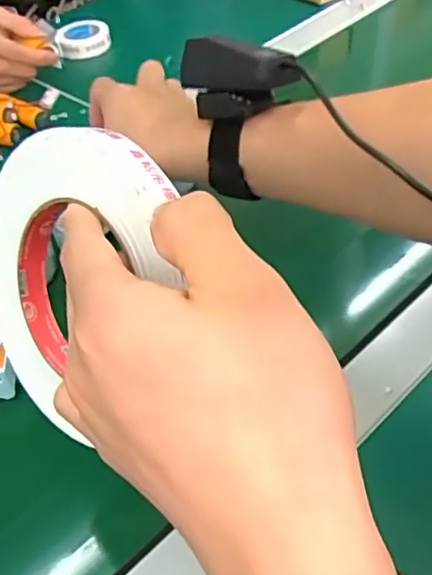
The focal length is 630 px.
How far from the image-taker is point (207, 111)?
0.381 m

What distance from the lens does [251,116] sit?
0.380m

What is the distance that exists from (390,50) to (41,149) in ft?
4.857

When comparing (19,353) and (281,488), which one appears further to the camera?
(19,353)

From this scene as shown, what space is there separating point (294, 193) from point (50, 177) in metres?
0.170

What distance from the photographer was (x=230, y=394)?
0.164 metres

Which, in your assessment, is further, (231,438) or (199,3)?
(199,3)

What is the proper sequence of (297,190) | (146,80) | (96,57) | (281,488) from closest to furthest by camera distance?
(281,488) < (297,190) < (146,80) < (96,57)

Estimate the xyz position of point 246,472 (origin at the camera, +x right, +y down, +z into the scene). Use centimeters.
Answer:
(0.8, 4.8, 16.1)

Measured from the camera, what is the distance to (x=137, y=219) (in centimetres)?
22.5

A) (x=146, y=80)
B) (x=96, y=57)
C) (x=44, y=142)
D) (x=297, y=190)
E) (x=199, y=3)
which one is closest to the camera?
(x=44, y=142)

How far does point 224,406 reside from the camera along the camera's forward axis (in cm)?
16.3

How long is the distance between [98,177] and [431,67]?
164.0 centimetres

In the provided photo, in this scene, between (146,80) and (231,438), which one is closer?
(231,438)

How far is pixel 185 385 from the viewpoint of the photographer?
0.543 feet

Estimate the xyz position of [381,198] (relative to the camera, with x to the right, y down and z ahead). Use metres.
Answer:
(0.084, -0.045, 0.332)

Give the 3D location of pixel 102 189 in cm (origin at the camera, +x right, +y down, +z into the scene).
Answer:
(-4.2, -3.6, 23.4)

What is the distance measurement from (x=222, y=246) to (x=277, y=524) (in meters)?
0.077

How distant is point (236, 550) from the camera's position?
0.163 m

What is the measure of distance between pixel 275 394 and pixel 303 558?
1.62 inches

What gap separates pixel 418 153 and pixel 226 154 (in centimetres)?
11.9

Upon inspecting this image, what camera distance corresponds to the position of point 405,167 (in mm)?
312

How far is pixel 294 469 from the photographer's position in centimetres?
16.0
